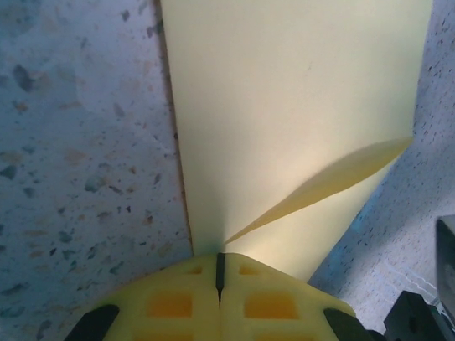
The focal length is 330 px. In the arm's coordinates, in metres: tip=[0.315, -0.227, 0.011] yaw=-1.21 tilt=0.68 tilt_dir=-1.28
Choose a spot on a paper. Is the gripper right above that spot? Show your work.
Paper: pixel (295, 46)
Where the gripper would land: (214, 264)
Error right in the image ≈ 0.024 m
Error up in the image ≈ 0.059 m
Image right, in the arm's axes = (cos(yaw), sin(yaw)) = (cos(-1.21), sin(-1.21)) = (0.353, -0.936)
Image up, in the arm's axes = (-sin(yaw), cos(yaw)) = (0.936, 0.353)
Move = error right × image right + error up × image up = 0.024 × (0.353, -0.936) + 0.059 × (0.936, 0.353) = (0.064, -0.002) m
New position = tip + move = (0.315, -0.227) + (0.064, -0.002) = (0.379, -0.229) m
Distance to move = √(0.064² + (-0.002)²) = 0.064 m
Lined up (within 0.02 m)? 0.064 ≥ 0.02, so no
